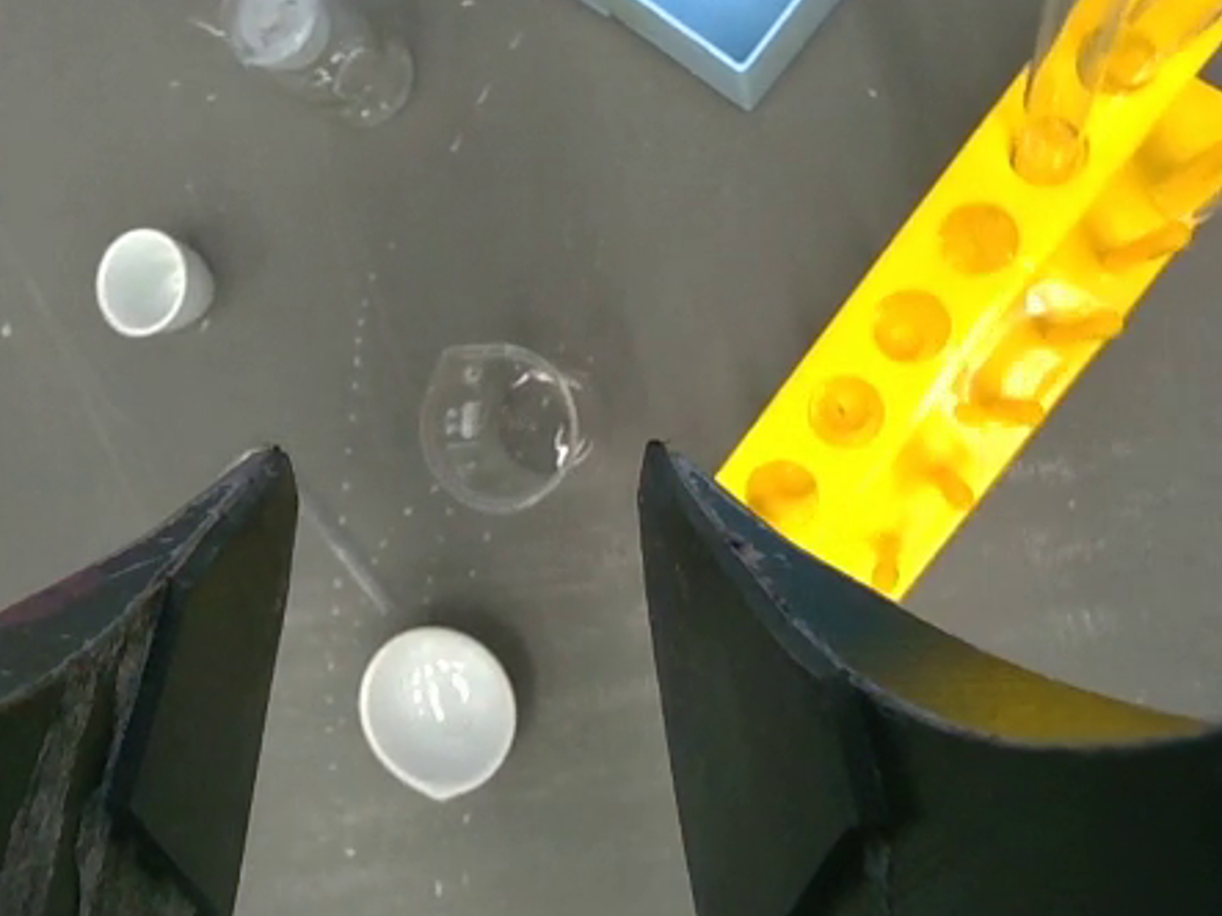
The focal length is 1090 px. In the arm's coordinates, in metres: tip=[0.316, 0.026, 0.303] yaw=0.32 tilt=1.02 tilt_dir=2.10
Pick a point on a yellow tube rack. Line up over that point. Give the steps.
Yellow tube rack: at (1005, 282)
Spot straight below the gripper: (711, 457)
Error right in the picture ≈ 0.096 m
Error up in the picture ≈ 0.052 m
Picture right, in the arm's axes = (cos(yaw), sin(yaw)) = (cos(0.32), sin(0.32)) = (0.949, 0.315)
Picture up, in the arm's axes = (-sin(yaw), cos(yaw)) = (-0.315, 0.949)
Move = error right · picture right + error up · picture up = 0.096 · (0.949, 0.315) + 0.052 · (-0.315, 0.949) = (0.075, 0.080) m
Target = tip + move = (0.316, 0.026) + (0.075, 0.080) = (0.391, 0.106) m
Length of the move = √(0.075² + 0.080²) = 0.110 m
Lined up before moving (within 0.02 m)? 0.110 ≥ 0.02, so no
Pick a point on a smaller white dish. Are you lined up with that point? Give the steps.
Smaller white dish: at (434, 696)
Spot straight below the gripper: (711, 457)
Error right in the picture ≈ -0.110 m
Error up in the picture ≈ -0.097 m
Picture right, in the arm's axes = (cos(yaw), sin(yaw)) = (cos(0.32), sin(0.32)) = (0.949, 0.315)
Picture up, in the arm's axes = (-sin(yaw), cos(yaw)) = (-0.315, 0.949)
Move = error right · picture right + error up · picture up = -0.110 · (0.949, 0.315) + (-0.097) · (-0.315, 0.949) = (-0.074, -0.127) m
Target = tip + move = (0.316, 0.026) + (-0.074, -0.127) = (0.242, -0.101) m
Length of the move = √((-0.074)² + (-0.127)²) = 0.147 m
Lined up (within 0.02 m)? 0.147 ≥ 0.02, so no
